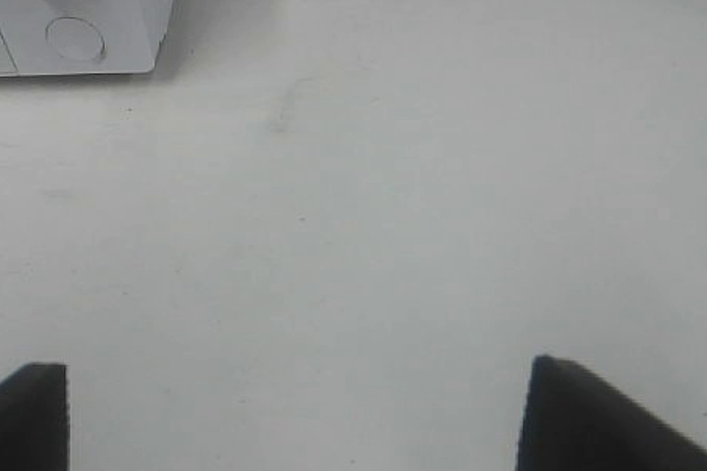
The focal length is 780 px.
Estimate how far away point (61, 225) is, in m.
0.462
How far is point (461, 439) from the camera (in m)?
0.368
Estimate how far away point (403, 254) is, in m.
0.435
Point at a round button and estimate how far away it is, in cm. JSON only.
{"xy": [74, 38], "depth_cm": 49.5}
